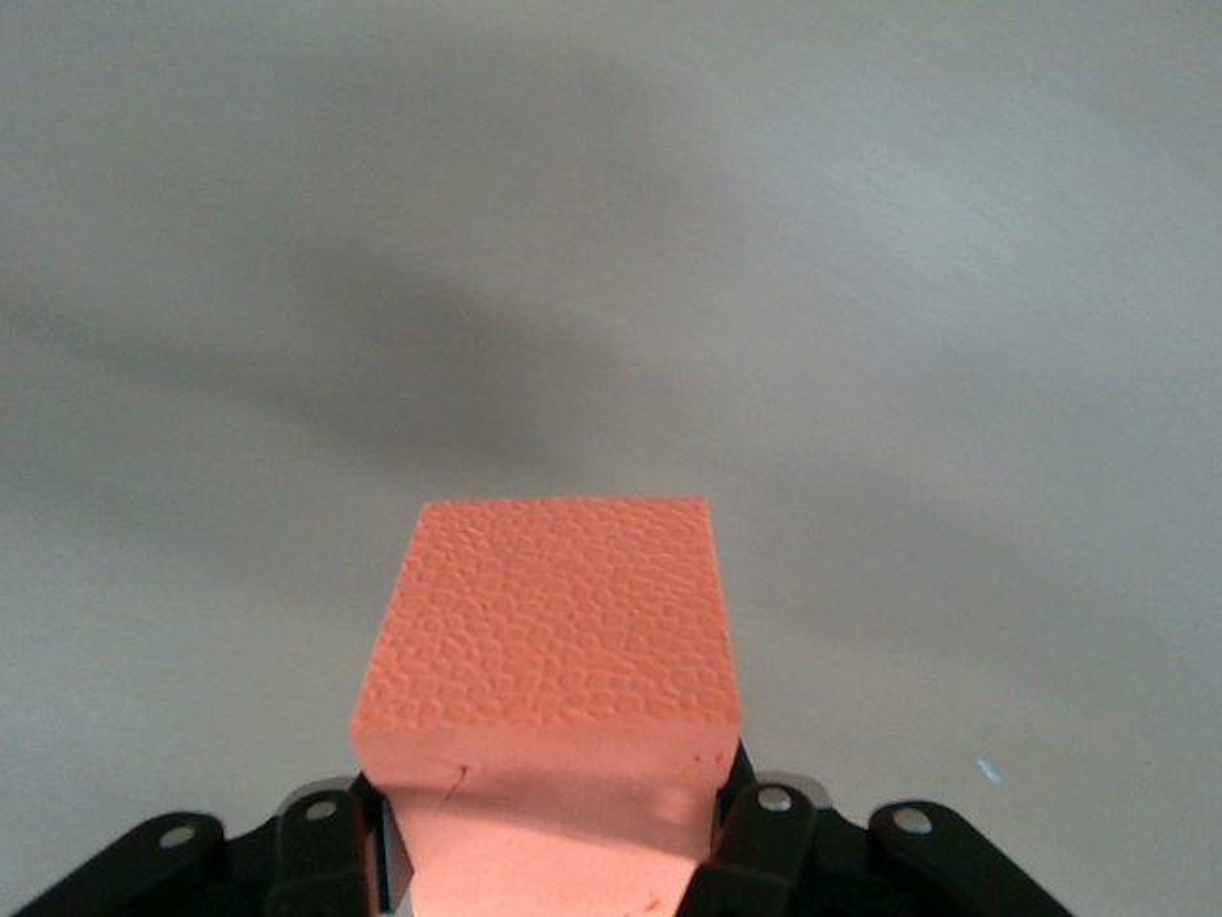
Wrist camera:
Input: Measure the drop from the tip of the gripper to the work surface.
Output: 5.7 in.
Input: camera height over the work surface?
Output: 10.6 in.
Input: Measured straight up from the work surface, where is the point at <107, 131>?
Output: 0.0 in.
